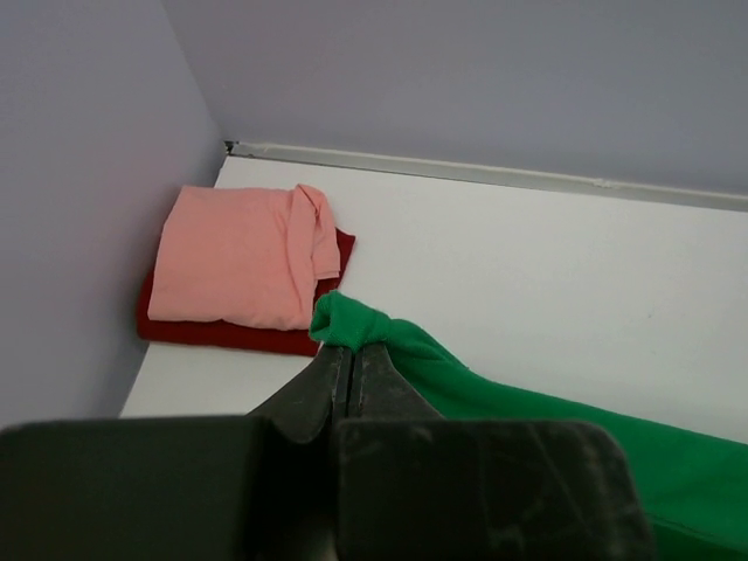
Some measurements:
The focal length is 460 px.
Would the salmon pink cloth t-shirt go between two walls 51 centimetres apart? yes
